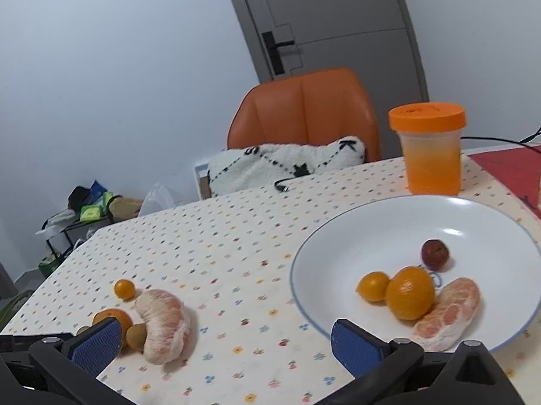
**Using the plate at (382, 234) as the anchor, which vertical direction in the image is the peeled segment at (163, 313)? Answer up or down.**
Down

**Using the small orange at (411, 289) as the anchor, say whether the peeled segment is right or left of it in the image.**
Left

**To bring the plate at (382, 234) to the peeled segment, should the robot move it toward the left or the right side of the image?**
Left

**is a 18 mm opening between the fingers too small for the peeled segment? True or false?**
True

